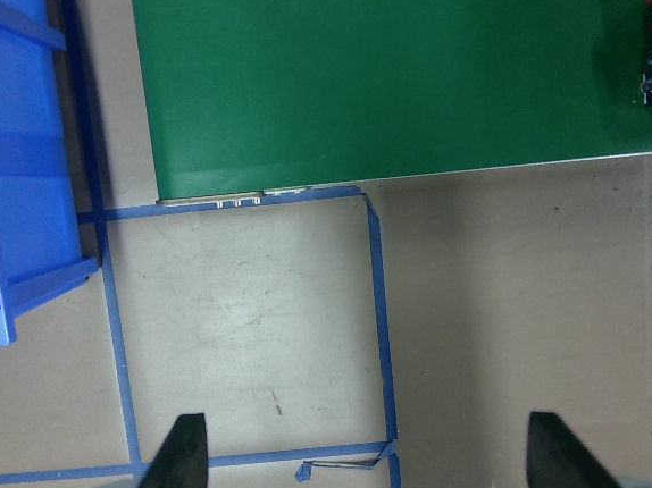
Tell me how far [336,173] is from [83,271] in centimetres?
23.0

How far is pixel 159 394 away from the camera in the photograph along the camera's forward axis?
486 mm

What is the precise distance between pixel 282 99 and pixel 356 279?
0.566ft

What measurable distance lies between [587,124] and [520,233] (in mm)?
113

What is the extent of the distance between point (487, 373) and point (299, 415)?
176 millimetres

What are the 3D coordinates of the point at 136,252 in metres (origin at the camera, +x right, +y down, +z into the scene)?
(-0.167, 0.007, 0.468)

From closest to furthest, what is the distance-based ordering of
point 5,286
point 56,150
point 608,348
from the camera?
point 5,286
point 56,150
point 608,348

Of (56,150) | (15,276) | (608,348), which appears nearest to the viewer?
(15,276)

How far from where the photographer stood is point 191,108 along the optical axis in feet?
1.264

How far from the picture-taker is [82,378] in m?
0.485

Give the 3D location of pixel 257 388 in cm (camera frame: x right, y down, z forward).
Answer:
(-6.3, 13.2, 48.4)

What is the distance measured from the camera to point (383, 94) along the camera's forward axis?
1.255ft

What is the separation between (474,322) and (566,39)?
24.3cm

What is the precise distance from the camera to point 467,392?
19.00 inches

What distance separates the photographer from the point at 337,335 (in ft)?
1.564

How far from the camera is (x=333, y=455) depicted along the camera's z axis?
492mm

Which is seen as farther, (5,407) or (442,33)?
(5,407)

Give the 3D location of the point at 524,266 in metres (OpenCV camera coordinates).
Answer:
(0.176, 0.020, 0.466)

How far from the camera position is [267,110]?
0.385 metres

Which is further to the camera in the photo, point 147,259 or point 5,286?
point 147,259

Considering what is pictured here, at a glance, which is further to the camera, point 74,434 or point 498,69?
point 74,434

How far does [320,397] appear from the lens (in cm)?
48.5

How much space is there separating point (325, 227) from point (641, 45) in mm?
277
